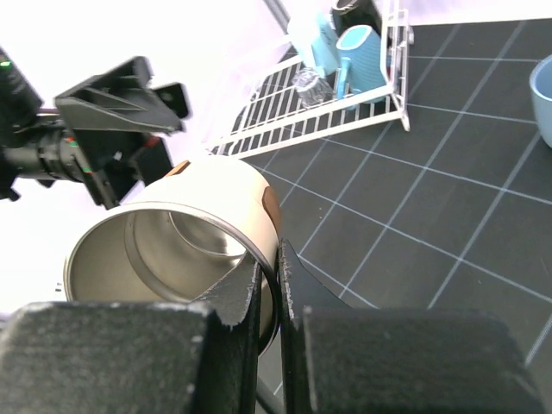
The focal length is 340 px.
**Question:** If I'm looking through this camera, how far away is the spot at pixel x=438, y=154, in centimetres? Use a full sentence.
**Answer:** From where the picture was taken, the spot at pixel x=438, y=154 is about 50.5 cm away.

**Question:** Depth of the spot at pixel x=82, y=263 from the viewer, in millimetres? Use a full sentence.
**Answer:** In camera coordinates, the spot at pixel x=82, y=263 has a depth of 123 mm.

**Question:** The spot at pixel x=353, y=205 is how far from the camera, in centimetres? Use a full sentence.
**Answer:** Seen from the camera, the spot at pixel x=353, y=205 lies at a depth of 54.7 cm.

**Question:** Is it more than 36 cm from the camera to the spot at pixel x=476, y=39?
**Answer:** yes

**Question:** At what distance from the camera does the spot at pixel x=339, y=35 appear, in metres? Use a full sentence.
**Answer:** Measured from the camera, the spot at pixel x=339, y=35 is 0.593 m away.

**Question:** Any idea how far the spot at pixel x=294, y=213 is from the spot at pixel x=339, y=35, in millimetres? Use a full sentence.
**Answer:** A string stretched from the spot at pixel x=294, y=213 to the spot at pixel x=339, y=35 would measure 325 mm.

